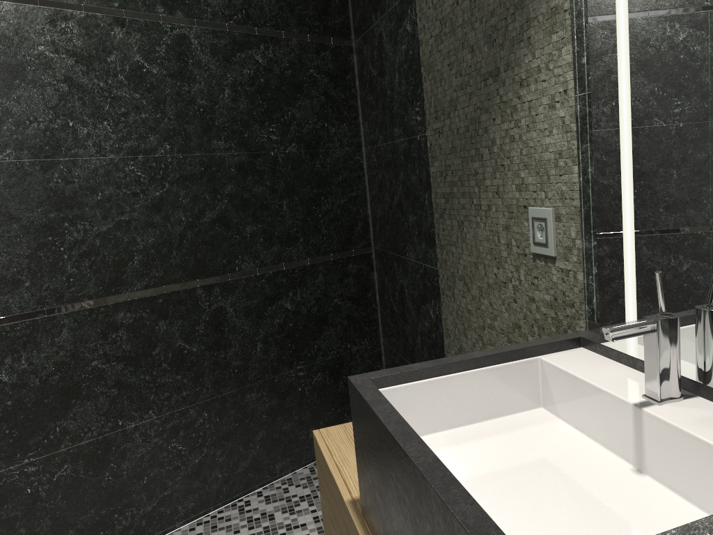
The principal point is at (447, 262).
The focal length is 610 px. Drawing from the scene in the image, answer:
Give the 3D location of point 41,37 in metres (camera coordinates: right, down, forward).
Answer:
(-1.49, -0.82, 2.23)

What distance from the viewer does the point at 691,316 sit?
1.13 m

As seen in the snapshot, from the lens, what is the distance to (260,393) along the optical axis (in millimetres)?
2966

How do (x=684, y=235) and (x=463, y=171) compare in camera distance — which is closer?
(x=684, y=235)

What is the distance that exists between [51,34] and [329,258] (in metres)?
1.53

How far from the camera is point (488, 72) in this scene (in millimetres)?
1867

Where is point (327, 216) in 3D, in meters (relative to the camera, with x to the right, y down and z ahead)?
(-0.64, -0.24, 3.22)

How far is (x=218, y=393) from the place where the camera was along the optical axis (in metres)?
2.80

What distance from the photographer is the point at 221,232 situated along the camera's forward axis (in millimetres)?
2782

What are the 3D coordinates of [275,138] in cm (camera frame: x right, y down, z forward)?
(-84, -61, 297)

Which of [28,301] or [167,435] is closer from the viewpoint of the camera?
[28,301]

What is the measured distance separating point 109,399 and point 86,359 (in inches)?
7.7

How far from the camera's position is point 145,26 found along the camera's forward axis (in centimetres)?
249

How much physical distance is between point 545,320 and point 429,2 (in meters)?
1.27

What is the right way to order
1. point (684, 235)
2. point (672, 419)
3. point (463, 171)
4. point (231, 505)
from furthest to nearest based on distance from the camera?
point (231, 505), point (463, 171), point (684, 235), point (672, 419)

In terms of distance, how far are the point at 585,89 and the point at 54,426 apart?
2.27 metres

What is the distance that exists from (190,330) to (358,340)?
98cm

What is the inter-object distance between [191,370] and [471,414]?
5.84ft

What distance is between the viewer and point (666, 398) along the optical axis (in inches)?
44.2

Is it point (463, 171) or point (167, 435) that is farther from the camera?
point (167, 435)

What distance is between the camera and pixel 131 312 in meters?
2.50

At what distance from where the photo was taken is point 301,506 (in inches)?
110

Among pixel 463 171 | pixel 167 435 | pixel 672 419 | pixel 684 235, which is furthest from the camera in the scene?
pixel 167 435
